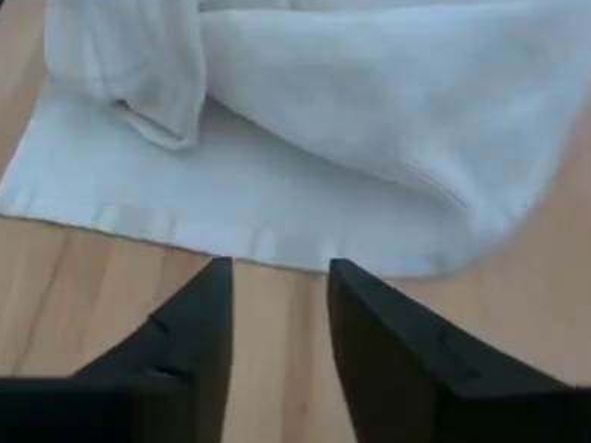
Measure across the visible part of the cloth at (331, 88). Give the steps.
Actual size: about 24.1 cm
Edges: (49, 68), (581, 106)
Apparent size = sqrt((581 - 49)^2 + (106 - 68)^2) = 533 px
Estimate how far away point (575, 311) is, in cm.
17.8
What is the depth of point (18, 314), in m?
0.215
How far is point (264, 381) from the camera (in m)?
0.184
